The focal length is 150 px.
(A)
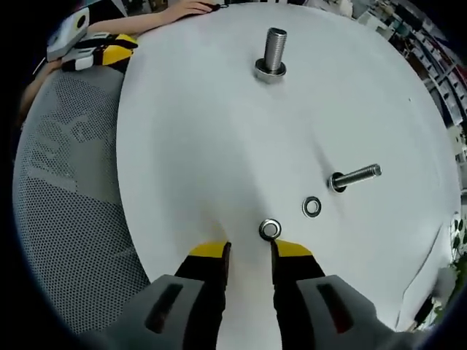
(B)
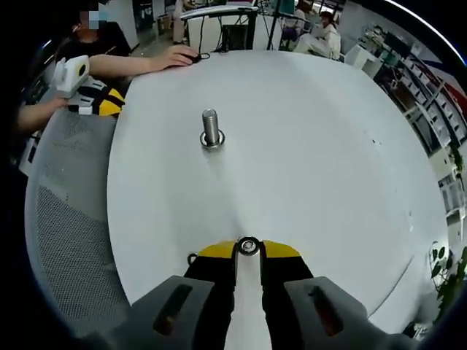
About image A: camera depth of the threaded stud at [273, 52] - 11.9 cm.
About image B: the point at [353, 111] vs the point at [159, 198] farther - The point at [353, 111].
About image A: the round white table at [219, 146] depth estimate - 14.2 cm.
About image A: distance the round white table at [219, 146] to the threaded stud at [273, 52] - 11.4 cm.
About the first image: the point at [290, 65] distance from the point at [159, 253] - 27.5 cm.
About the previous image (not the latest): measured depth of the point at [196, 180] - 13.6 cm.
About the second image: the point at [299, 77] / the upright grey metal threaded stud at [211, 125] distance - 34.7 cm.
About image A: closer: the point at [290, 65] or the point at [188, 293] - The point at [188, 293].
